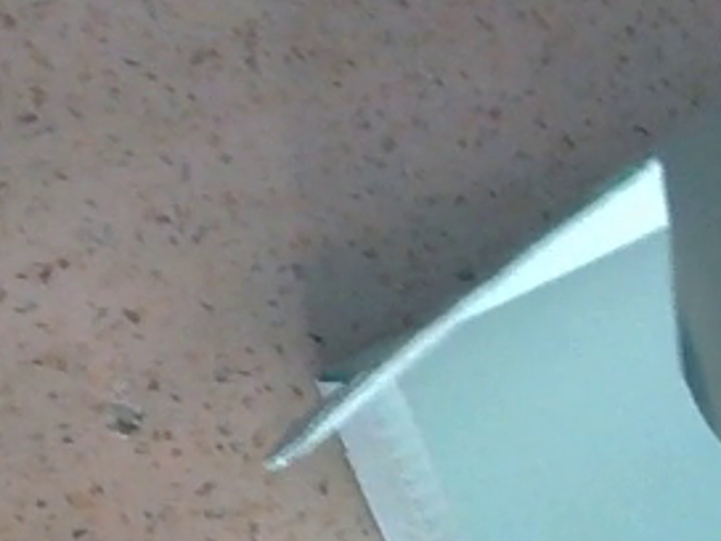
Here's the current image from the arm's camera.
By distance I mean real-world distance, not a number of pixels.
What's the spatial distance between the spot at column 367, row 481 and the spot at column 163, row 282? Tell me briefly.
Roughly 5.9 cm.
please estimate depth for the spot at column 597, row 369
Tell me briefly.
Roughly 24.9 cm from the viewpoint.
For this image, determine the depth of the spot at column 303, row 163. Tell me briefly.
That's 23.3 cm.
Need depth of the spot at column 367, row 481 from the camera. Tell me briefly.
21.7 cm, roughly.
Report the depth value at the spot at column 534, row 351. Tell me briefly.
24.4 cm, roughly.
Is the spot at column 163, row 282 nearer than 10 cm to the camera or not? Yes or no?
no
